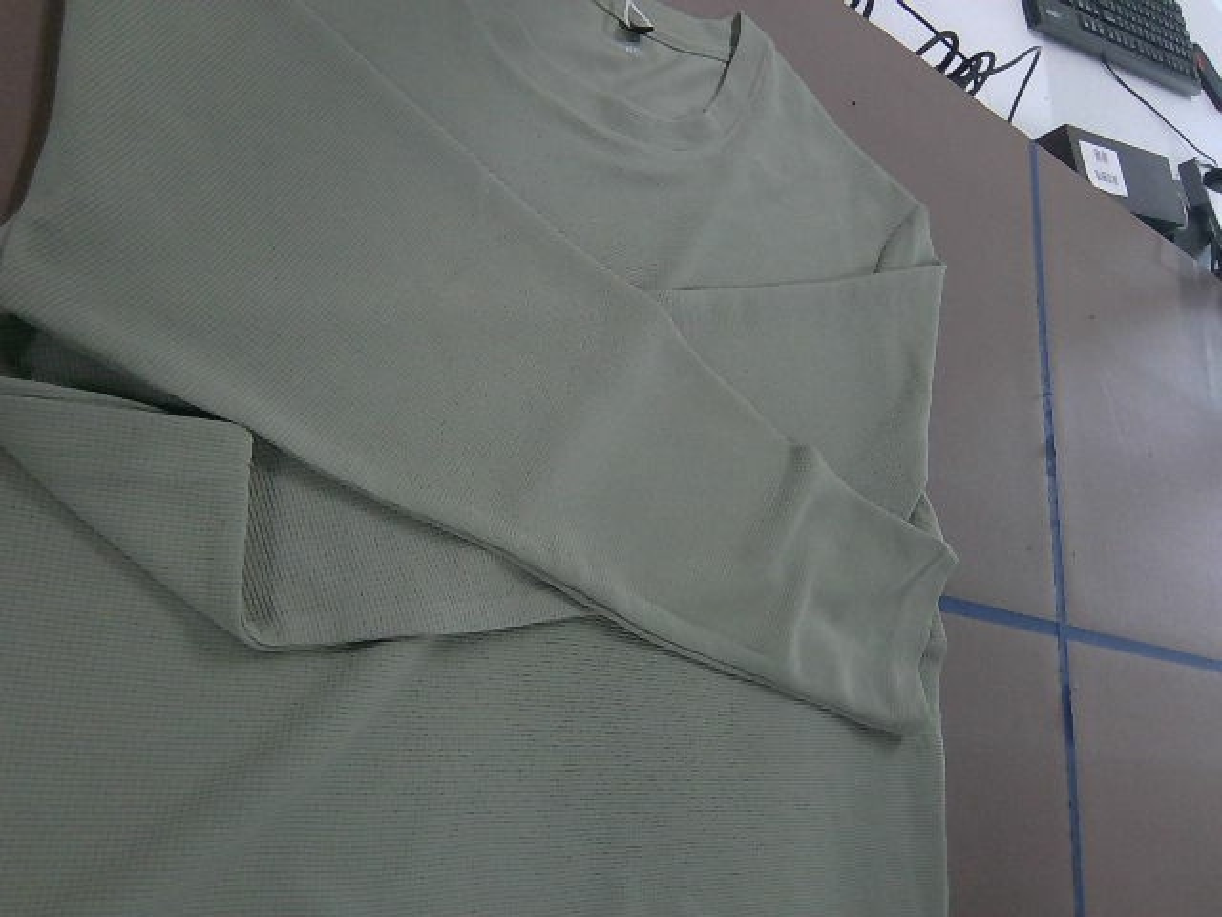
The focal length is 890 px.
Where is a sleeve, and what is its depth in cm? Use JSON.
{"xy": [329, 281], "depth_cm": 35.4}
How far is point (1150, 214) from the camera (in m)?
0.93
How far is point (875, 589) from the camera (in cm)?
49.6
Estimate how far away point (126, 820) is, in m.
0.28
